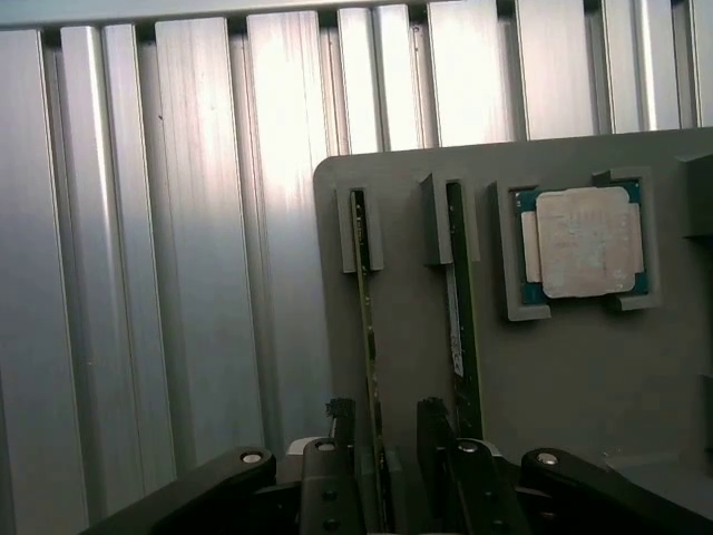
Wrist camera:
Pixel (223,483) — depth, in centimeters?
8.6 centimetres
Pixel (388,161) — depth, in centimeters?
18.7 centimetres
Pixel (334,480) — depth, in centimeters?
8.7 centimetres
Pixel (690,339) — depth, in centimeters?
19.0 centimetres
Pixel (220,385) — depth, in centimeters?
19.1 centimetres
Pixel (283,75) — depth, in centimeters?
19.3 centimetres
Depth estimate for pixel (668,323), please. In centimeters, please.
18.9 centimetres
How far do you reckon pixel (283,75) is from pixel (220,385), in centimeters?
13.9 centimetres
